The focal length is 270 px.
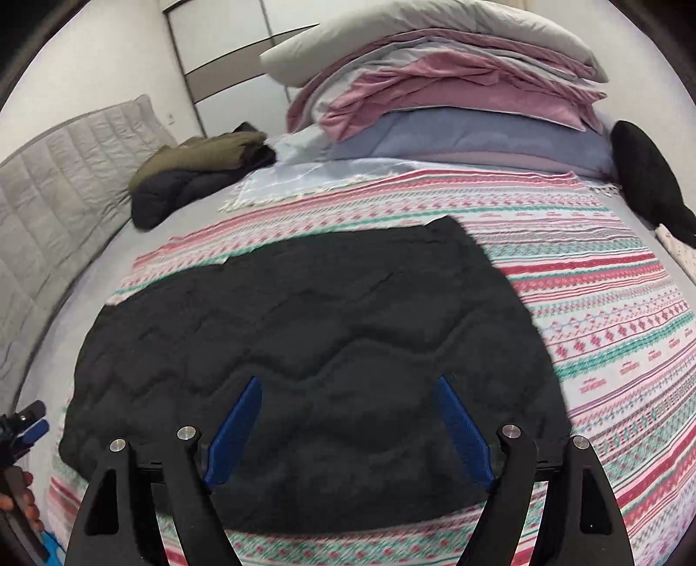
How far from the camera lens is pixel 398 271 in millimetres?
280

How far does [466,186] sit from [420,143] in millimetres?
154

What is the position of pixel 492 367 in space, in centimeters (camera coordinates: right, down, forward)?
(12.1, 5.2, 20.0)

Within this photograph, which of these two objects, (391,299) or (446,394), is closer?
(446,394)

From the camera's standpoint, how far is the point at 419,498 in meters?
0.151

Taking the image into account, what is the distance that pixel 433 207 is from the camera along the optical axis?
0.418 metres

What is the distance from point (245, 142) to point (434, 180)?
625 millimetres

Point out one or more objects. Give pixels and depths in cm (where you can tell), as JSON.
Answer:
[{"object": "stacked bedding", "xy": [453, 87], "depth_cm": 40.1}, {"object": "pale fringed cloth", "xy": [313, 183], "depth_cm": 56.5}, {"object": "striped blanket", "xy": [609, 331]}, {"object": "black garment", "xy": [305, 353], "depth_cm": 23.4}]

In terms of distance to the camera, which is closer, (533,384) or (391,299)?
(533,384)

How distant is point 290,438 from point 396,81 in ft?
2.064

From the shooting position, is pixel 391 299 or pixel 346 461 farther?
pixel 391 299

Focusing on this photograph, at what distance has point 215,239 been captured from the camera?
494 millimetres

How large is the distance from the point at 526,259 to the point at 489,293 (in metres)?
0.125

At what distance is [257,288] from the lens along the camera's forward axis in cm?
30.8

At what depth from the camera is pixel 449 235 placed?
0.989ft

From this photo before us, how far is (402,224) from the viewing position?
397mm

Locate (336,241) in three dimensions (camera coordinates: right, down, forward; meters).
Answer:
(-0.015, -0.081, 0.337)

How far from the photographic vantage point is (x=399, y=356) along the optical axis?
8.72 inches
